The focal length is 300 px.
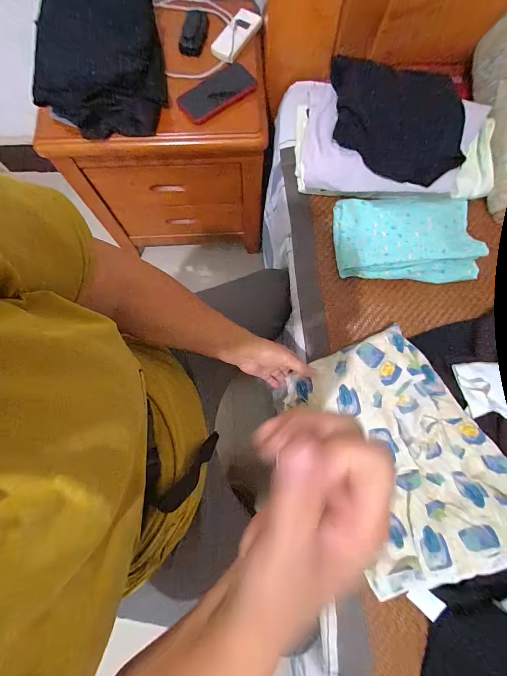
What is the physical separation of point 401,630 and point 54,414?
0.570 m

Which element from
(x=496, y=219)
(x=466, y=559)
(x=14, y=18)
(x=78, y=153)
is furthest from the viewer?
(x=14, y=18)

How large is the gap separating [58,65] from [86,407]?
0.745 meters

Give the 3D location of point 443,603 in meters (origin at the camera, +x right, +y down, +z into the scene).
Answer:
(0.270, 0.378, 0.431)

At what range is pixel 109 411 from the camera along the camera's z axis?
20.6 centimetres

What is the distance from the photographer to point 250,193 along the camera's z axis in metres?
0.813

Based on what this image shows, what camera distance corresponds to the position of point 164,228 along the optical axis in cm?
95.6

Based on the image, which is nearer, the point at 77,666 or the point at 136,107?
the point at 77,666

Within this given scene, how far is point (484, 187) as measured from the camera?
570 mm

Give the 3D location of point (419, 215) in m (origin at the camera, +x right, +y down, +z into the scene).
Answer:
(0.283, -0.208, 0.516)

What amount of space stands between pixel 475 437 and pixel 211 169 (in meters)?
0.741

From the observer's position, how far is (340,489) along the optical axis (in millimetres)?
140

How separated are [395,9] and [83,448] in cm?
81.8

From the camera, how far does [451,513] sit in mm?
429

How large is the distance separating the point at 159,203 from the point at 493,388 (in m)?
0.850

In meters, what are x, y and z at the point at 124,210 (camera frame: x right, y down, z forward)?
(-0.364, -0.362, 0.859)

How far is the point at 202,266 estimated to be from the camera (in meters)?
1.181

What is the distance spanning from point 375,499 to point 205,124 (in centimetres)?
72.8

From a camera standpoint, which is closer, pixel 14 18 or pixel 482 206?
pixel 482 206

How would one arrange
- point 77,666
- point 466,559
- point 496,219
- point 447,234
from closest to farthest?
point 77,666
point 466,559
point 447,234
point 496,219

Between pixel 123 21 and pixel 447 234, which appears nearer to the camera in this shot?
pixel 447 234

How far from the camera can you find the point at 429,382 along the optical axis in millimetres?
478

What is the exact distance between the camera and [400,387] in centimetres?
47.6
